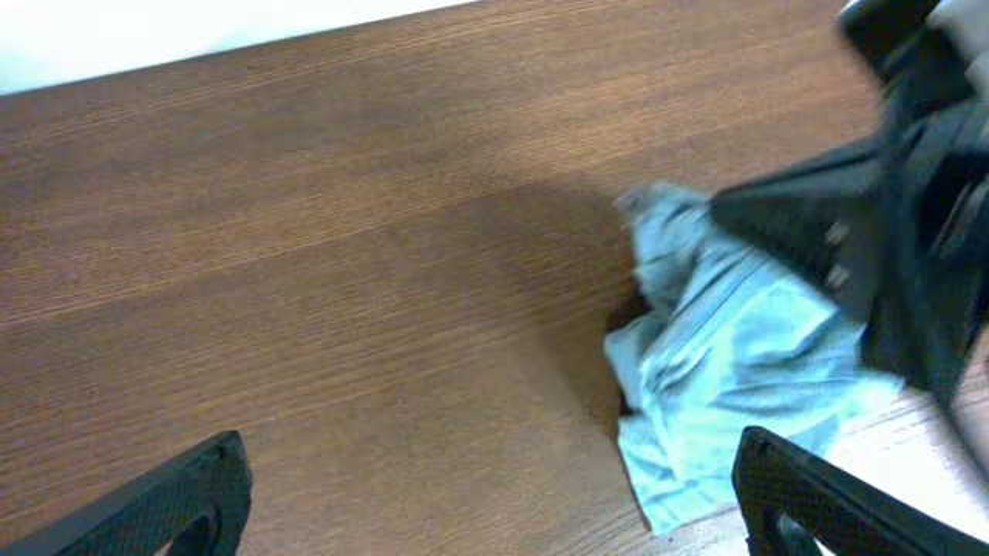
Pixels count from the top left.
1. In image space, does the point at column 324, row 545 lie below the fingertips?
Yes.
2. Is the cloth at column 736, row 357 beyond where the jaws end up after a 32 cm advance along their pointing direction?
no
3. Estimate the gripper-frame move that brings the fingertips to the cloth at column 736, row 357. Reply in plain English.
The fingertips will meet the cloth at column 736, row 357 after a gripper-frame move of 14.8 cm right, 10.6 cm down and 18.3 cm forward.
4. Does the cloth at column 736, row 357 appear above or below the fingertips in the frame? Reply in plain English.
In the frame, the cloth at column 736, row 357 is above the fingertips.
